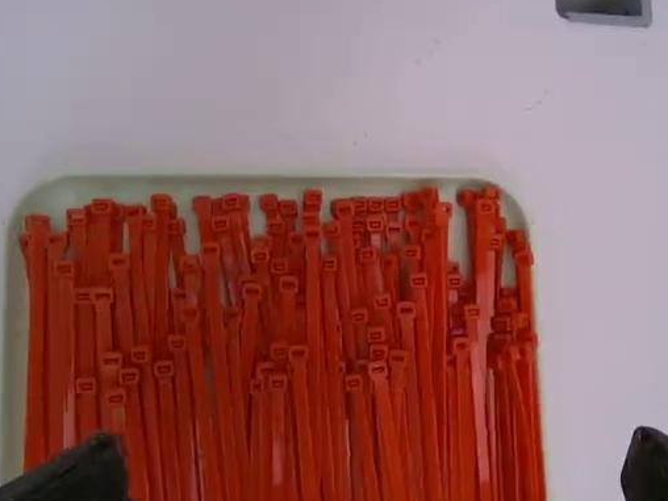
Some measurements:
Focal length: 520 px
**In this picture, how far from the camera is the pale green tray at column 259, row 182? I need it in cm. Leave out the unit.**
27.1

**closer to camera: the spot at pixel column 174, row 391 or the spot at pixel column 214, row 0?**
spot at pixel column 174, row 391

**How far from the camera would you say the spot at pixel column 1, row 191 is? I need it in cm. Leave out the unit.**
26.4

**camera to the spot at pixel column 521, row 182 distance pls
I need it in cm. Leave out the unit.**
29.4

